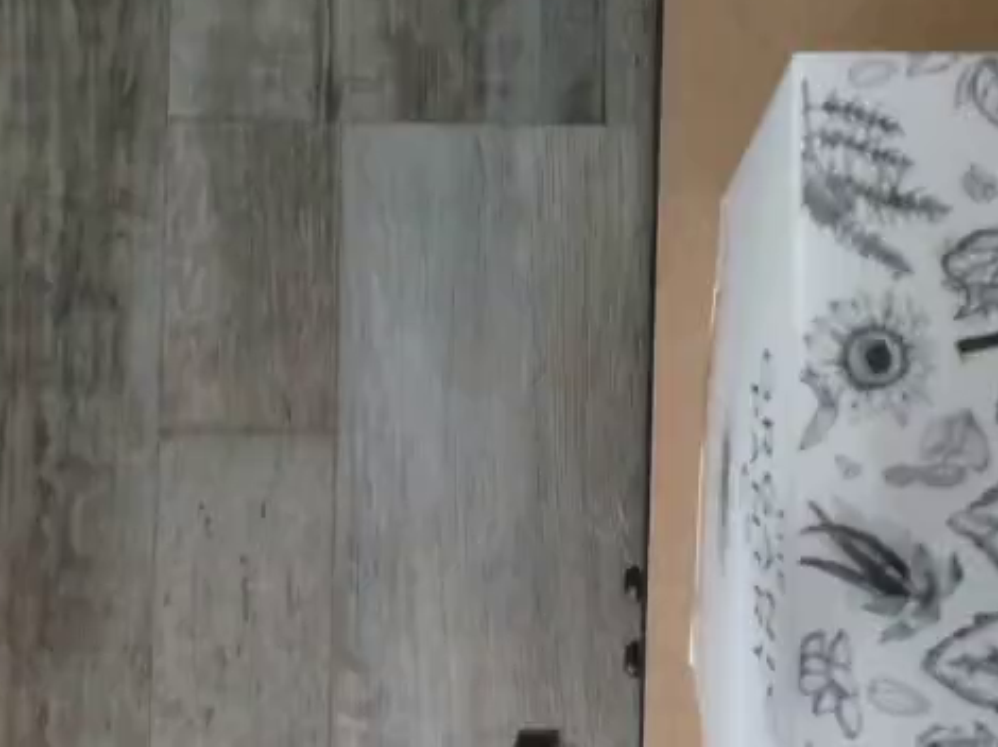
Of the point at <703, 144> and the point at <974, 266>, the point at <703, 144> is lower.
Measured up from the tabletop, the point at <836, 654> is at 18 centimeters.
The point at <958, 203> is 18 centimeters above the tabletop.
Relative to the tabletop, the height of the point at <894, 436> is 18 centimeters.
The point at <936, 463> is 19 centimeters above the tabletop.
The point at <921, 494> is 19 centimeters above the tabletop.
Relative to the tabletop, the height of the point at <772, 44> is 0 centimeters.
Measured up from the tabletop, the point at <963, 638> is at 19 centimeters.
